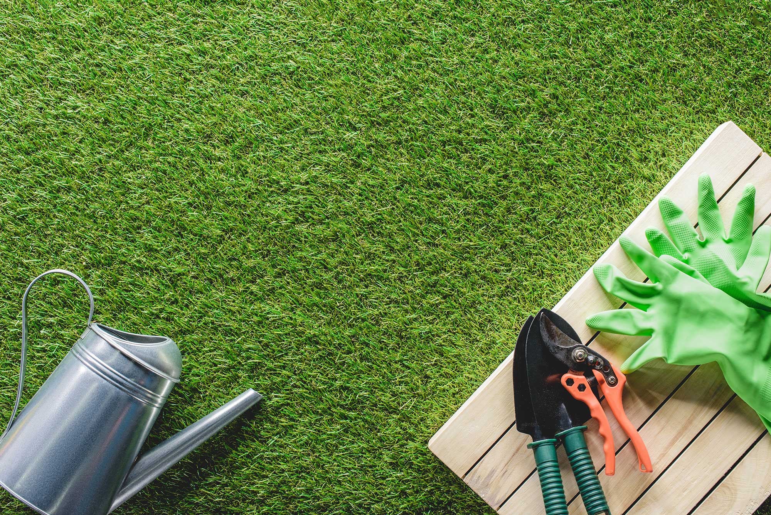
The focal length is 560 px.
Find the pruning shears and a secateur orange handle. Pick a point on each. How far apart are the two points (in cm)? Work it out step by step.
Pruning shears: pixel (583, 392), depth ≈ 58.1 cm
Secateur orange handle: pixel (622, 417), depth ≈ 58.5 cm
Offset in the image plane ≈ 5.0 cm
Depth offset = 58.5 - 58.1 = 0.4 cm
Straight-line distance = sqrt(offset in the image plane^2 + depth offset^2) = sqrt(5.0^2 + 0.4^2) = 5.0 cm
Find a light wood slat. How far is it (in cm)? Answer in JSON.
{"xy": [583, 301], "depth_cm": 62.4}
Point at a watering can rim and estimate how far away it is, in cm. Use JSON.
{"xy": [138, 344], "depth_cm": 57.6}
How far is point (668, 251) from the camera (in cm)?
62.0
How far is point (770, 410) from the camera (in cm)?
58.6
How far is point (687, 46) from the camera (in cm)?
73.0
